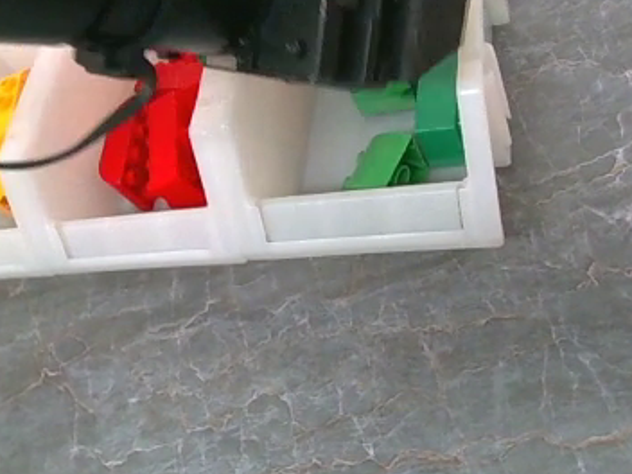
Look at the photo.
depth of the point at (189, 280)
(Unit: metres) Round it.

0.38 m.

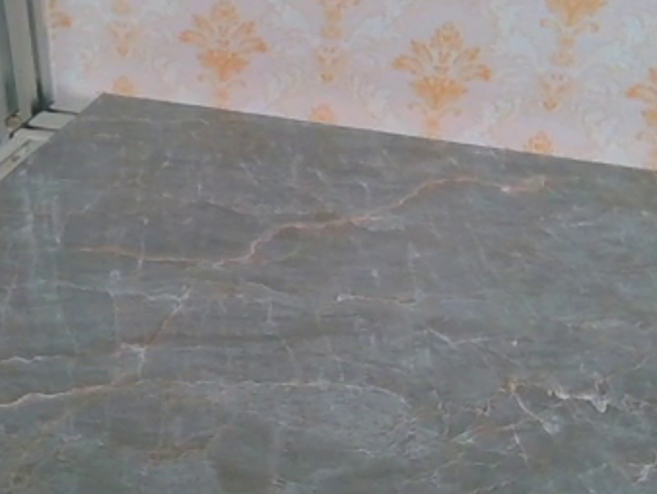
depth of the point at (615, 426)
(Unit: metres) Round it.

0.28 m.

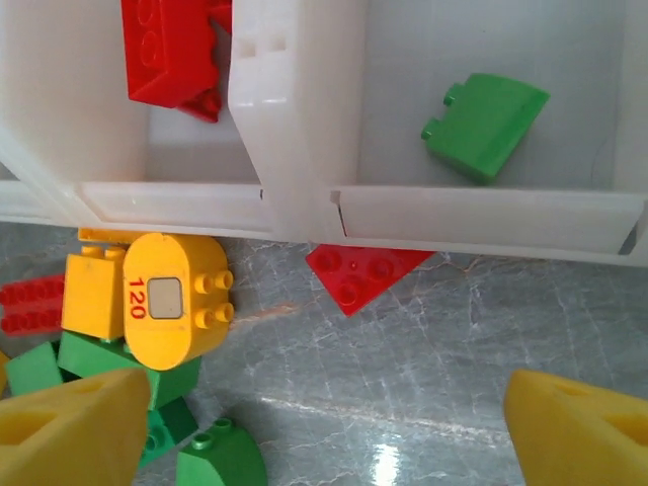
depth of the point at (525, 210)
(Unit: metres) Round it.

0.12 m.

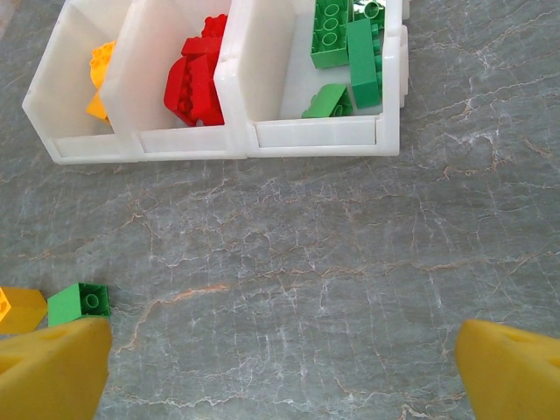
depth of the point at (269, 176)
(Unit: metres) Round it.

0.30 m.

